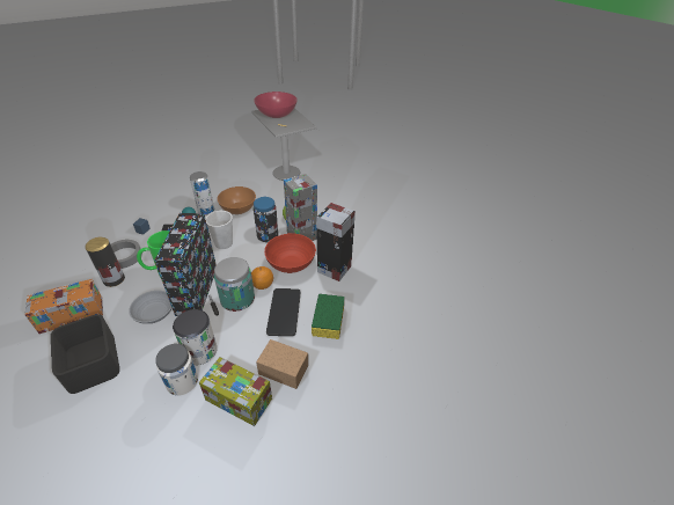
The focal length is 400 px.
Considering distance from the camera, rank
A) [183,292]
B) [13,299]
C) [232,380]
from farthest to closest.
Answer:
1. [13,299]
2. [183,292]
3. [232,380]

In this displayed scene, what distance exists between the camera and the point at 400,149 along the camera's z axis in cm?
166.2

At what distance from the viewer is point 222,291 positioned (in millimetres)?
969

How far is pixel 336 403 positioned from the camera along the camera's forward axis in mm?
851

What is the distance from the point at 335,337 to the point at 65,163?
49.73 inches

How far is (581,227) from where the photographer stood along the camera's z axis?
1.314 m

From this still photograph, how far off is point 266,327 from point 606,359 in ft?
2.626

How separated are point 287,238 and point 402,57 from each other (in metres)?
1.932

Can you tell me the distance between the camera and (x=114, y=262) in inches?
40.55

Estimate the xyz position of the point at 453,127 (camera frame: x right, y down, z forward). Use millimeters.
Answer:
(529, -568, 1830)

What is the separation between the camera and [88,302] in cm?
95.6

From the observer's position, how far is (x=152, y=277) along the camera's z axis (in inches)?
43.21

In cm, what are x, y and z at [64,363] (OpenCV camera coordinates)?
(-58.7, 23.7, 87.9)

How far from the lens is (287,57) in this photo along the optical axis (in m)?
2.498

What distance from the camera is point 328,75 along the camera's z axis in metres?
2.278

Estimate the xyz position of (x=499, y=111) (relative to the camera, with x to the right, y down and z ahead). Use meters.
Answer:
(0.802, -0.696, 1.980)

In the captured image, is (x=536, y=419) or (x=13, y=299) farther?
(x=13, y=299)

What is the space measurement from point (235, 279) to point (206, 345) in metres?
0.160

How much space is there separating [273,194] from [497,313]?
2.662ft

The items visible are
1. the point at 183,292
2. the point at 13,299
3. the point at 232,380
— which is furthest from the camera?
the point at 13,299

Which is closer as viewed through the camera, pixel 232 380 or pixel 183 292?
pixel 232 380

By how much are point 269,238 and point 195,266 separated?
28.9 centimetres

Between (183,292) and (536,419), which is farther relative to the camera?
(183,292)
